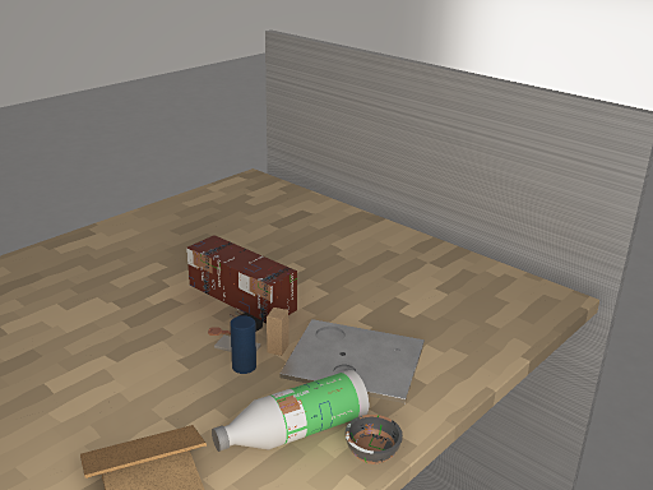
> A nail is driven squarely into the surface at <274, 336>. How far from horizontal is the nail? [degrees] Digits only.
0
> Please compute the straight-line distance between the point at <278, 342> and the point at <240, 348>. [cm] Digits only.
7.7
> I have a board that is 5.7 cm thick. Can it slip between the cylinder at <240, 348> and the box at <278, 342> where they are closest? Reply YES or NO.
NO
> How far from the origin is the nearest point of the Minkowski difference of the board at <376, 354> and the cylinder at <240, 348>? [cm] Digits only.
4.2
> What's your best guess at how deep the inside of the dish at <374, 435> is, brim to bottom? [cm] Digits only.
2.3
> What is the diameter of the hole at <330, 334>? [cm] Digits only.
4.8
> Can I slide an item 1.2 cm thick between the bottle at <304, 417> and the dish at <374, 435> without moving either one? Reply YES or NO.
NO
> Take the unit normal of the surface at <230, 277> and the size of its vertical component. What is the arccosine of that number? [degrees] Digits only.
90
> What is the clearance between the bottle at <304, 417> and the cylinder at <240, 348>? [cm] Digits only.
11.6
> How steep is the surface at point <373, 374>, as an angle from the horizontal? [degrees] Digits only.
0
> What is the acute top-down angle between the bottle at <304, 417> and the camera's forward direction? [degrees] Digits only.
61
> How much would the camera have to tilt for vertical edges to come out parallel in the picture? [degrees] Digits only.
27
